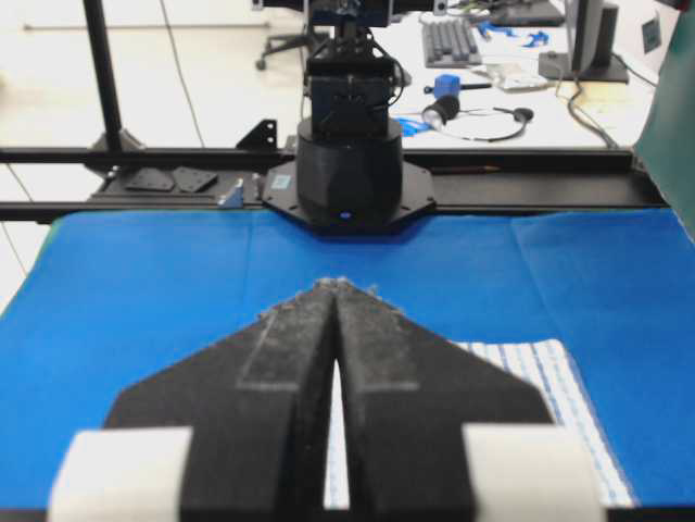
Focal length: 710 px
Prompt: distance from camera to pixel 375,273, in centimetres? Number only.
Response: 70.9

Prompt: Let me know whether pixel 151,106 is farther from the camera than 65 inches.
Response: Yes.

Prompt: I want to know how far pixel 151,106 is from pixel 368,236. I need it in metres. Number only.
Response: 2.527

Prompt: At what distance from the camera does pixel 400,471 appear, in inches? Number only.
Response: 2.8

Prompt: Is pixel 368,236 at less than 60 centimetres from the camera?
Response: No.

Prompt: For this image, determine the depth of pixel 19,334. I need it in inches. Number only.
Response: 24.0

